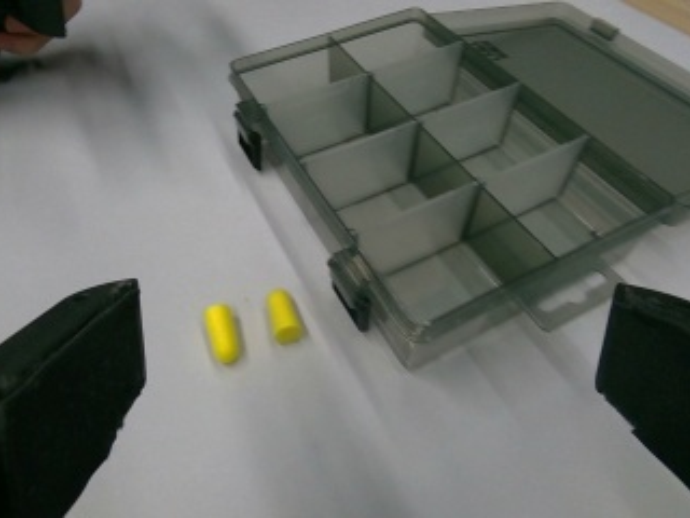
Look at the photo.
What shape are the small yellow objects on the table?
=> They are short cylinders, with a rounded end visible on at least one.
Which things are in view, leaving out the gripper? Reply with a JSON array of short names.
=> ["open compartment box", "yellow earplug-like piece", "yellow earplug-like piece", "white table surface"]
Depth-wise, which is further back, the plugs seen at <283, 318> or the point at <221, 251>?
=> the point at <221, 251>
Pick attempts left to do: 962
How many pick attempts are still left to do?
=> 962 pick attempts
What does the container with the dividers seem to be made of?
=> Translucent grey plastic
